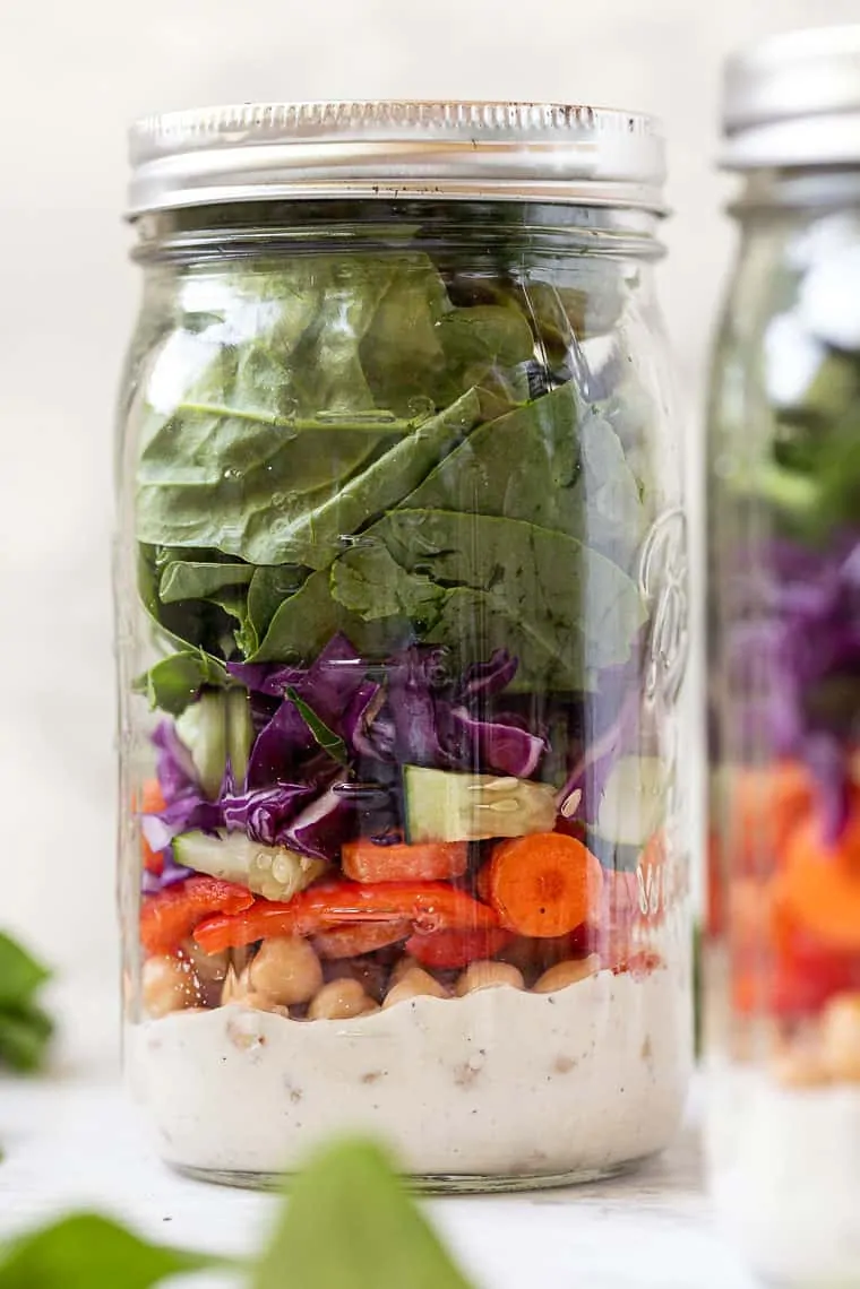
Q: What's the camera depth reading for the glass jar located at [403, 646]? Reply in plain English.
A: The glass jar located at [403, 646] sits about 54.2cm away.
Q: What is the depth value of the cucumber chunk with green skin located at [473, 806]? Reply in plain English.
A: Around 54.1cm.
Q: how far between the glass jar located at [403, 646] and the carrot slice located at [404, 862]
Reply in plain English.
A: It's about 3.6cm.
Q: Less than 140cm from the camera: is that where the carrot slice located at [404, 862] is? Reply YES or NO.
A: YES
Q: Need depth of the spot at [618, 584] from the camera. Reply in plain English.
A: 55.5cm, roughly.
